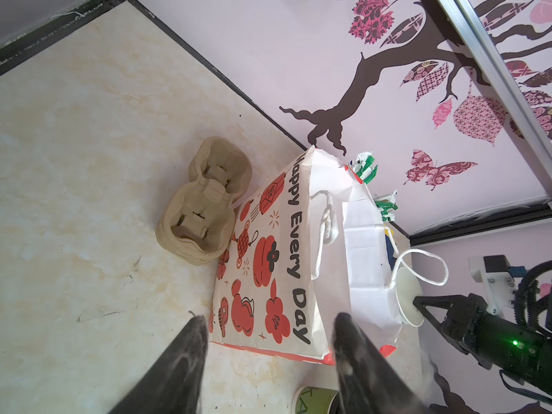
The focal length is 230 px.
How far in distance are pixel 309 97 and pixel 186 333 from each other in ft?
2.109

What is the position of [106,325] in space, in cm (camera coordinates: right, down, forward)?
(-23.0, 14.9, 31.2)

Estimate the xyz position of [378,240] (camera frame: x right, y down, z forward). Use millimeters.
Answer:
(136, 41, 315)

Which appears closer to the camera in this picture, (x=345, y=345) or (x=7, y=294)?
(x=345, y=345)

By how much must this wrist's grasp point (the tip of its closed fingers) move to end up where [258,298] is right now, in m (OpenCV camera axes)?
(-0.016, 0.050, 0.170)

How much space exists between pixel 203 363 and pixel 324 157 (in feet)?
0.788

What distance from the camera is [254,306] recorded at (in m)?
0.273

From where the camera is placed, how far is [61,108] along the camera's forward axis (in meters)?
0.351

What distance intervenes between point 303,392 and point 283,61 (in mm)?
663

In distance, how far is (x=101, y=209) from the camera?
0.344 metres

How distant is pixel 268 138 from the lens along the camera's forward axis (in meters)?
0.620

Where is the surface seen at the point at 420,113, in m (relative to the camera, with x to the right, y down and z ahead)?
(0.371, -0.226, 0.599)

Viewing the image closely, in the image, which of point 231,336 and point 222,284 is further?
point 222,284

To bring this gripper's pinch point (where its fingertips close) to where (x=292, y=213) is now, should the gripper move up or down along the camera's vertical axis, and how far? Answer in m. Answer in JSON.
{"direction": "up", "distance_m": 0.041}

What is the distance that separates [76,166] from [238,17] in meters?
0.439

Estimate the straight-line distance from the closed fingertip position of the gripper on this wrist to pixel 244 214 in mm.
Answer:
278

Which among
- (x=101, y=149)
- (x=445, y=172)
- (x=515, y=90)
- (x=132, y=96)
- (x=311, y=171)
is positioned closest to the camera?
(x=311, y=171)

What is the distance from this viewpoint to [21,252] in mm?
282

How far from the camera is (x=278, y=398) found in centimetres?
42.5

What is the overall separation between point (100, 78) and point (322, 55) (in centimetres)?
46.3

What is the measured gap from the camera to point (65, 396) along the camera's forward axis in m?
0.273

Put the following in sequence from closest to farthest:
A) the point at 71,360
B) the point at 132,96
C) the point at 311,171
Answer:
1. the point at 311,171
2. the point at 71,360
3. the point at 132,96

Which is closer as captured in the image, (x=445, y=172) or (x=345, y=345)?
(x=345, y=345)

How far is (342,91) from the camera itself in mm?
595

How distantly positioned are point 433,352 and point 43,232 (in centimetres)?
101.7

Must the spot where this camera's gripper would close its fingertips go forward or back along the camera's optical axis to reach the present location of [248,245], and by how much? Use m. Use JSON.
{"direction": "forward", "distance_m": 0.224}

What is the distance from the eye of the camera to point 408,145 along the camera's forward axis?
68.0cm
